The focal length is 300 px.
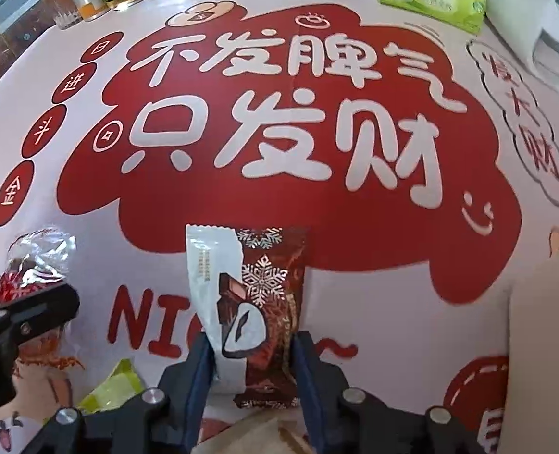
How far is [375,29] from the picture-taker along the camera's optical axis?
227mm

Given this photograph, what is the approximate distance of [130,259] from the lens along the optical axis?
0.467 feet

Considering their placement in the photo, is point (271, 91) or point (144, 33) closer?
point (271, 91)

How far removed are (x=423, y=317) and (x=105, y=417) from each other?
0.451ft

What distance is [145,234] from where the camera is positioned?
0.148 meters

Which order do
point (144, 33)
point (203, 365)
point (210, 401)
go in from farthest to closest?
point (144, 33)
point (210, 401)
point (203, 365)

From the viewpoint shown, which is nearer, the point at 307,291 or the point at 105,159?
the point at 307,291

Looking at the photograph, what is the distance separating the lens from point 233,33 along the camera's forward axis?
22.7 centimetres

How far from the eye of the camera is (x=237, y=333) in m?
0.104

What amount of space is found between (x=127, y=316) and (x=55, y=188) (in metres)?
0.120

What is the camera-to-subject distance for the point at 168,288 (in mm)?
135

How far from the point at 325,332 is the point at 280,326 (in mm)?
28

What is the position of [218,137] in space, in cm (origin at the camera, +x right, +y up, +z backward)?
(-3.6, 5.6, -17.2)

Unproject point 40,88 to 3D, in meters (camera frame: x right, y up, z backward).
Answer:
(-0.276, 0.181, -0.235)

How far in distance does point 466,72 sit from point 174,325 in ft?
1.009

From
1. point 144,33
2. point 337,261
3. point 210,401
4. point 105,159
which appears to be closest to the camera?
point 210,401

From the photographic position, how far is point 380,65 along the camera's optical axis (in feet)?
0.659

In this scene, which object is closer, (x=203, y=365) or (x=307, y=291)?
(x=203, y=365)

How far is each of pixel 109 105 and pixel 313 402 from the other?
0.804ft

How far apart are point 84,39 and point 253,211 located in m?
0.373

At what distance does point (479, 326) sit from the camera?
0.400 feet

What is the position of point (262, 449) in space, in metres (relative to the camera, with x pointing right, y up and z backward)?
(-0.005, -0.088, -0.093)

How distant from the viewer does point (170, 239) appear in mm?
146
